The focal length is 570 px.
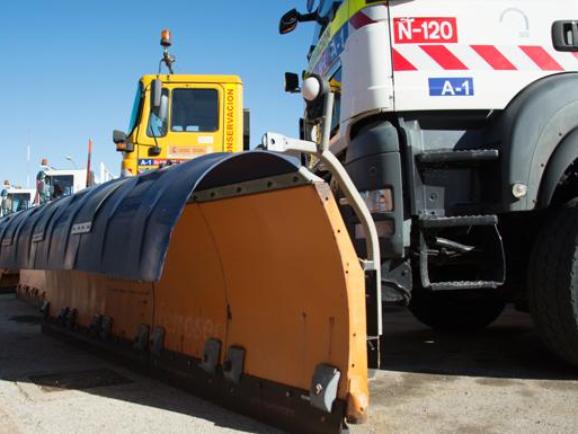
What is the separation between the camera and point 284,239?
9.33ft

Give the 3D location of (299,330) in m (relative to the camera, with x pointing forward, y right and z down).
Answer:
(2.78, 0.05, 0.56)

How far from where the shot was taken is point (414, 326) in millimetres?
6180

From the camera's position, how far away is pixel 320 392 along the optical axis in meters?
2.47

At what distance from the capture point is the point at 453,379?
12.5 feet

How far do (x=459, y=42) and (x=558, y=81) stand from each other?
648 millimetres

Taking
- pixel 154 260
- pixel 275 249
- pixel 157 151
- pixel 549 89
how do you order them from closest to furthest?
pixel 154 260 → pixel 275 249 → pixel 549 89 → pixel 157 151

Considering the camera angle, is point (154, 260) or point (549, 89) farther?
point (549, 89)

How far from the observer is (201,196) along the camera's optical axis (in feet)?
10.9

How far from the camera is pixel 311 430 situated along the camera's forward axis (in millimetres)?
2586

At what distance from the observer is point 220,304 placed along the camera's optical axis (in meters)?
3.32

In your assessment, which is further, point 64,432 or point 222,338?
point 222,338

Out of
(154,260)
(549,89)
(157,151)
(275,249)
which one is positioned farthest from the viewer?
(157,151)

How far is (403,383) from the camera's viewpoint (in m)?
3.69

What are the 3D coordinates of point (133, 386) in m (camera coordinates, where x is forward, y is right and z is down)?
(3.59, -0.99, 1.08)

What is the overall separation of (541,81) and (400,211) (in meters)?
1.27

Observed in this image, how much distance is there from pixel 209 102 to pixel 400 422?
5032mm

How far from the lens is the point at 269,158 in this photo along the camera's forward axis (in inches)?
104

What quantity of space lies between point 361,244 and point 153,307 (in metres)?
1.53

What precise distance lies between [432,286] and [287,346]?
102 cm

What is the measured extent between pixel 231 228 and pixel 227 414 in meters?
1.00

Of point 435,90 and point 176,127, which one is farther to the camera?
point 176,127

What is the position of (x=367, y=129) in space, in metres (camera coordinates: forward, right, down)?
(3.54, 0.49, -0.54)
